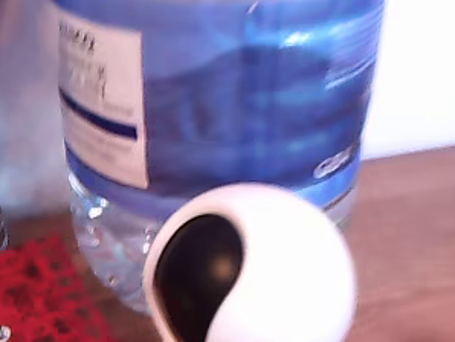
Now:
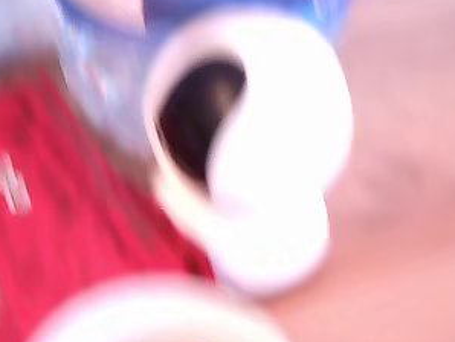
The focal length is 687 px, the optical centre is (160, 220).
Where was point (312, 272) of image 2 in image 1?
out of view
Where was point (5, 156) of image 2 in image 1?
[2, 313]
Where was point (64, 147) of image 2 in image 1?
[64, 308]
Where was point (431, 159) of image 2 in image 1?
[450, 335]
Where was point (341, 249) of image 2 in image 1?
out of view
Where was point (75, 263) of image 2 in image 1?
out of view
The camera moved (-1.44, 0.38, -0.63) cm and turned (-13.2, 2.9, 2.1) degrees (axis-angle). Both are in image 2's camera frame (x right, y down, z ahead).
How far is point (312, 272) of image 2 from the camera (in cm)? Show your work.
Same point in image 1: out of view, so can't triangulate
Depth by eye: about 31.6 cm
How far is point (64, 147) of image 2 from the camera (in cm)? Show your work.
Same point in image 1: (64, 308)
Lens distortion: small
Without the rotation = (64, 308) rotated by (13.2, -2.9, -2.1) degrees = (29, 153)
Disparity in x = 29 - 64 = -35 px
Pixels from centre = 29 - 160 = -131 px
Depth = (focal length * move right - pixels from centre * move ahead) / disparity = (687 * (-1.44) - (-131) * (-0.63)) / (-35) = (-989.28 - 82.53) / (-35) = -1071.81 / (-35) = 30.6 cm
